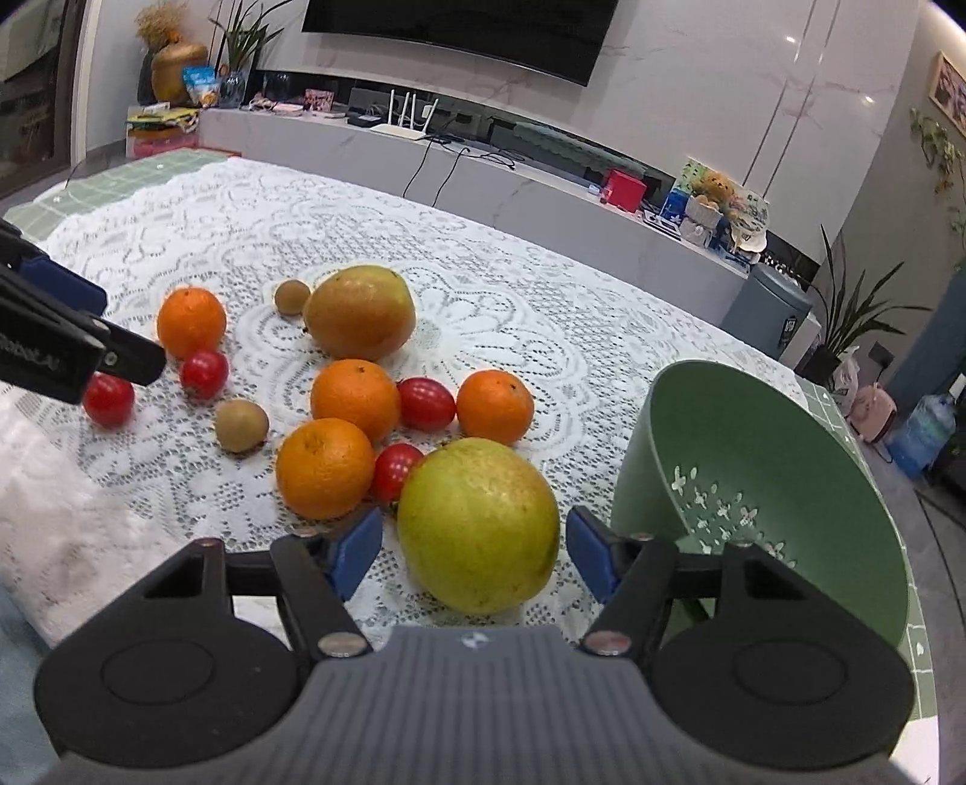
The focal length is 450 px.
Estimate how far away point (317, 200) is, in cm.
48.7
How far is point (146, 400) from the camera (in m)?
0.210
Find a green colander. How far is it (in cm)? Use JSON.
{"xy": [726, 459], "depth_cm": 27.4}
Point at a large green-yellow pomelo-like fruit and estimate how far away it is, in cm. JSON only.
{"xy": [477, 516], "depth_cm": 15.4}
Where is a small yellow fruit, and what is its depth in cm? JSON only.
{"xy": [239, 421], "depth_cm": 19.7}
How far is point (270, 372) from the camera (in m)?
0.257
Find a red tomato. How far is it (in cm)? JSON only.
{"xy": [427, 401], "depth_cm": 24.3}
